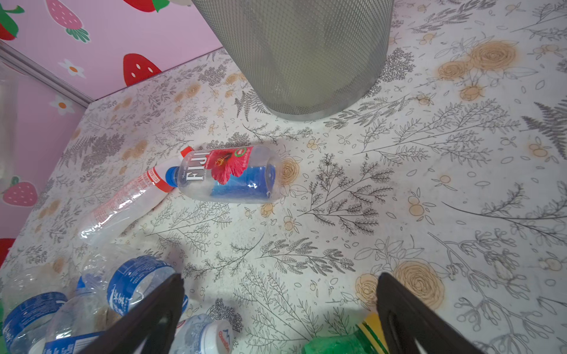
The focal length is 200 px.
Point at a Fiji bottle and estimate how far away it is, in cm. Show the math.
Location: (235, 175)
Endpoints: (223, 149), (223, 201)
Size in the image = 201 − 149 = 52 px
Real size ≈ 6.2 cm
Distance from the camera = focal length × real size / size in the image = 200 × 6.2 / 52 = 23.8 cm
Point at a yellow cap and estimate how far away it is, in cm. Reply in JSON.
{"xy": [371, 326], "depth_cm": 16.3}
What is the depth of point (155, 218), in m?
0.347
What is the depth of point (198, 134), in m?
0.392
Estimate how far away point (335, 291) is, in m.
0.204
